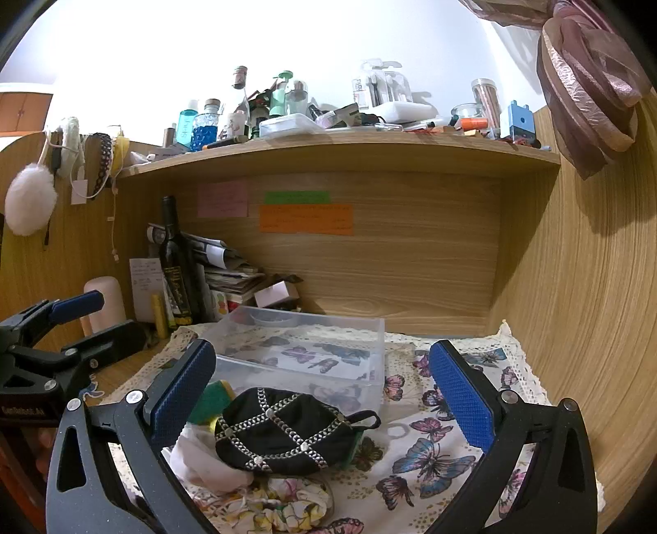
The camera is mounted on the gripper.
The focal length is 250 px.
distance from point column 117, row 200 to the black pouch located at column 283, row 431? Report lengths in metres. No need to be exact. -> 0.53 m
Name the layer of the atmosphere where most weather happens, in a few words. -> The troposphere
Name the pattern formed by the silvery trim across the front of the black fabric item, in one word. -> Crisscross
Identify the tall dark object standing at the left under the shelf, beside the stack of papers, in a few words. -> A dark glass bottle
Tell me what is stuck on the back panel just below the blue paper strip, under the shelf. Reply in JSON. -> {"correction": "The paper strip is green, not blue", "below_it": "an orange paper strip"}
